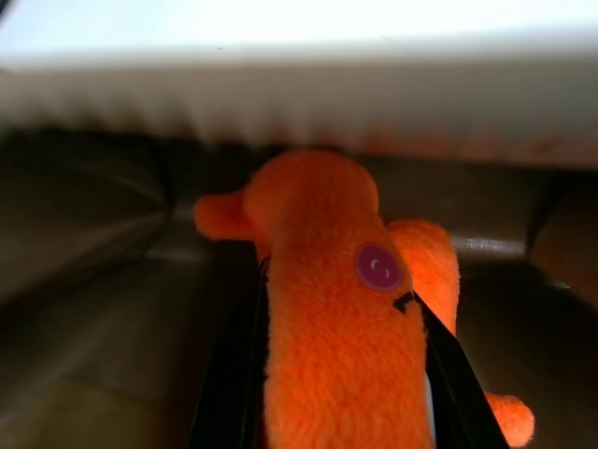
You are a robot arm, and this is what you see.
If I'm looking through this camera, how far away is the spot at pixel (576, 56)?
Answer: Relative to the camera, the spot at pixel (576, 56) sits at a depth of 99 millimeters.
If I'm looking through this camera, how far away is the fish at (346, 327)?
Answer: Relative to the camera, the fish at (346, 327) sits at a depth of 68 millimeters.
If I'm looking through this camera, how far away is the spot at pixel (149, 73)?
Answer: Relative to the camera, the spot at pixel (149, 73) sits at a depth of 101 millimeters.
If I'm looking through this camera, how far away is the spot at pixel (340, 208)?
Answer: Relative to the camera, the spot at pixel (340, 208) sits at a depth of 87 millimeters.
